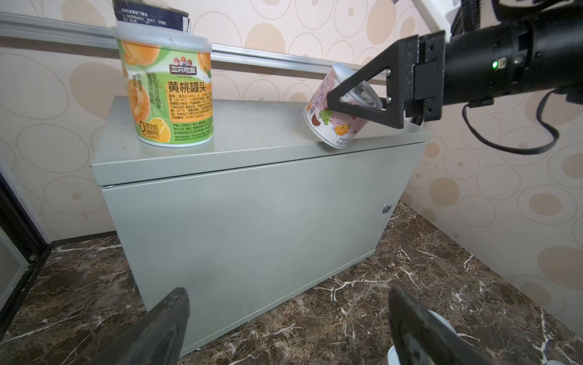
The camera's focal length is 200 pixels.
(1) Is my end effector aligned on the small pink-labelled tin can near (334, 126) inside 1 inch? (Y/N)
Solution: N
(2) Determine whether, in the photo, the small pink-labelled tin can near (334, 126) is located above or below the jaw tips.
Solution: above
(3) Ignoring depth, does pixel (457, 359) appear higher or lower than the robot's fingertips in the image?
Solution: lower
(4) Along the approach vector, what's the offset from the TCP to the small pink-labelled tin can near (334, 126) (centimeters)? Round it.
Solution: 18 centimeters
